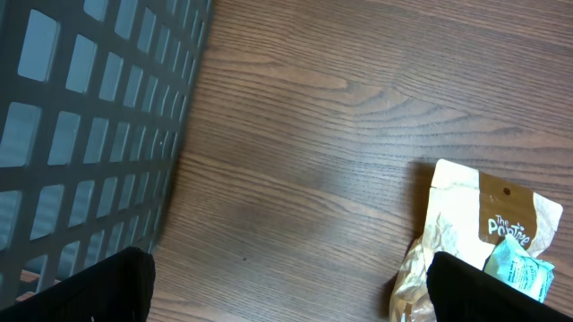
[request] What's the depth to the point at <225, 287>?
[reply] The camera is 32.6 cm from the point at <225, 287>.
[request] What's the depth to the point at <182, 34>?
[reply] The camera is 24.7 cm from the point at <182, 34>.
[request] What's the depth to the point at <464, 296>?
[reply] The camera is 7.7 cm from the point at <464, 296>.
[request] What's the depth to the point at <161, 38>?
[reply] The camera is 21.0 cm from the point at <161, 38>.
